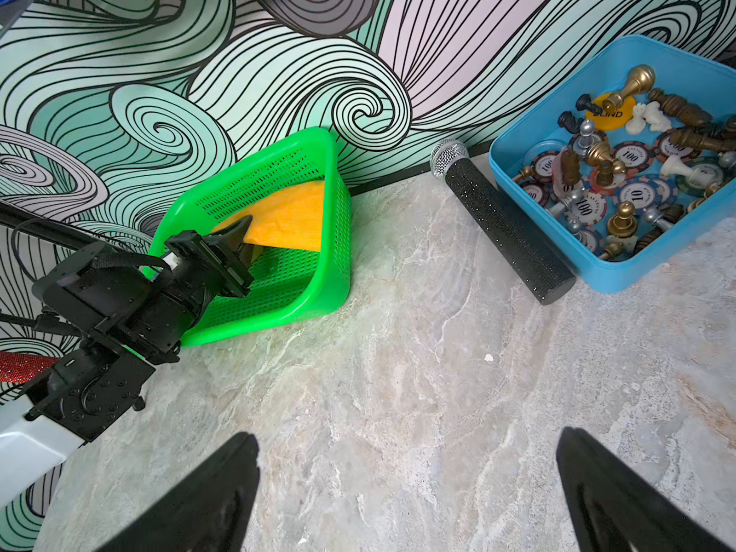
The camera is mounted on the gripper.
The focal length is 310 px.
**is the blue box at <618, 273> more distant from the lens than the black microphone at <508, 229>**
No

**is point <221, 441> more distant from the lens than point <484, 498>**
Yes

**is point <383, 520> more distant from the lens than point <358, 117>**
No

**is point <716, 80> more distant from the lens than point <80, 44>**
No

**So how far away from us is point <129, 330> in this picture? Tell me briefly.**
The photo places point <129, 330> at a depth of 33.2 centimeters.

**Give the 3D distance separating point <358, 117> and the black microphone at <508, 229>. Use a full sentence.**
The straight-line distance between point <358, 117> and the black microphone at <508, 229> is 25.0 centimeters.

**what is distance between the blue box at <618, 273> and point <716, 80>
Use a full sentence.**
Going straight from the blue box at <618, 273> to point <716, 80> covers 19.0 centimeters.

